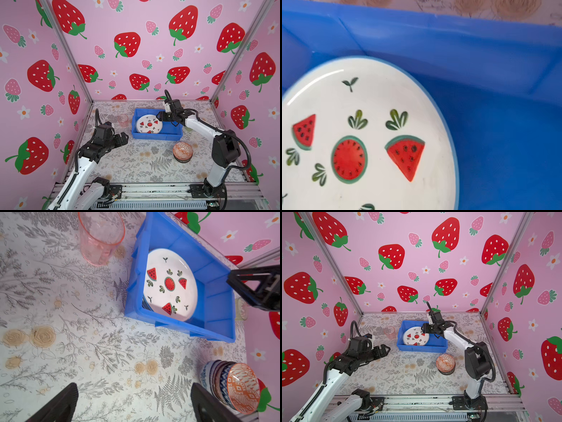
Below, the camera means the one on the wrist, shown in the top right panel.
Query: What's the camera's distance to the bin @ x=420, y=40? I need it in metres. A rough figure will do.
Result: Roughly 0.19 metres
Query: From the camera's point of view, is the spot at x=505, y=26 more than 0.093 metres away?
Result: Yes
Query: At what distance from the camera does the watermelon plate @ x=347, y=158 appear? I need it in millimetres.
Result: Roughly 222 millimetres
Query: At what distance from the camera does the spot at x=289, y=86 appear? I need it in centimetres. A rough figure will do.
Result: Roughly 26 centimetres
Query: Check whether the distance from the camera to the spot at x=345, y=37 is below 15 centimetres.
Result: No
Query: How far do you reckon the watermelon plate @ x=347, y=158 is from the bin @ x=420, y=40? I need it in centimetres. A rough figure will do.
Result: Roughly 12 centimetres
